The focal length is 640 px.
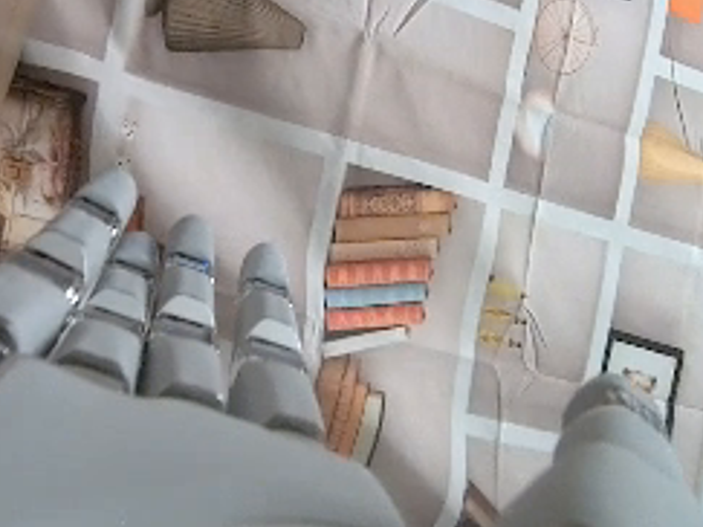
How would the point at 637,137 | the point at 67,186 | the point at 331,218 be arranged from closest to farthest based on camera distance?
the point at 67,186 < the point at 331,218 < the point at 637,137

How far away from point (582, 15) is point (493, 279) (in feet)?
0.801

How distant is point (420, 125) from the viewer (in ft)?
1.905

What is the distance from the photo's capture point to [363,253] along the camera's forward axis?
577 millimetres

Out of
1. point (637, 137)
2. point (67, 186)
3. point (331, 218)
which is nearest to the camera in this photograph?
point (67, 186)

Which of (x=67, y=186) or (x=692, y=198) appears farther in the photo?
(x=692, y=198)

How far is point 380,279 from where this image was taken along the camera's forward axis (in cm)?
58.6

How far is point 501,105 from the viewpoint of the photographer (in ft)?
1.987

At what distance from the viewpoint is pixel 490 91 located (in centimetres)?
60.0

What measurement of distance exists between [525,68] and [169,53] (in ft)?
1.061

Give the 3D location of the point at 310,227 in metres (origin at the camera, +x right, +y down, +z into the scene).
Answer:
(-0.038, -0.030, 0.558)

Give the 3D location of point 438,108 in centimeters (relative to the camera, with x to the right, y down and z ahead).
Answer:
(7.4, -12.9, 58.5)

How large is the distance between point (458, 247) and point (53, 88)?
0.372 metres

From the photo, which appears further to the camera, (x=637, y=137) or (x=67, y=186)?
(x=637, y=137)

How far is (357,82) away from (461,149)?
11.2 cm

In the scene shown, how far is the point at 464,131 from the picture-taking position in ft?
1.952

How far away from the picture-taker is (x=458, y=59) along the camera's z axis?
0.588m

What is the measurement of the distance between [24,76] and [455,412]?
1.508ft

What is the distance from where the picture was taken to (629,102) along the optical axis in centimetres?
65.1

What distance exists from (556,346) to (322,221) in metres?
0.258

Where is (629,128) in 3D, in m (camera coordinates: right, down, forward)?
(0.263, -0.121, 0.653)

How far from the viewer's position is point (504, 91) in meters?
0.605
